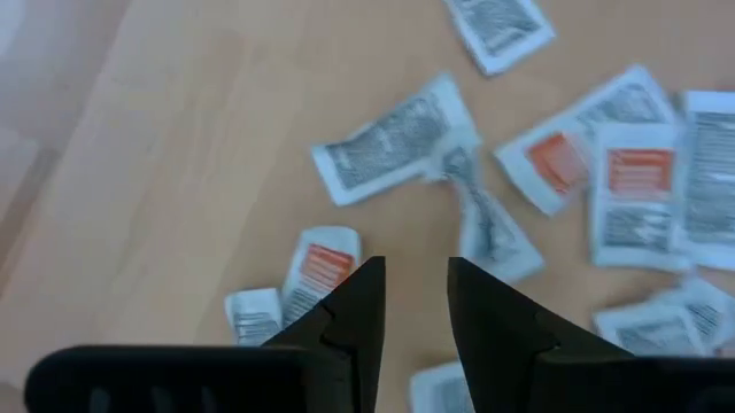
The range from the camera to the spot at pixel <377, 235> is 15 cm.
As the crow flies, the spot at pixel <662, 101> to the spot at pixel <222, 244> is 18 cm.
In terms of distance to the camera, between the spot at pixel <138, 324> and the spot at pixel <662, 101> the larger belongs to the spot at pixel <138, 324>.
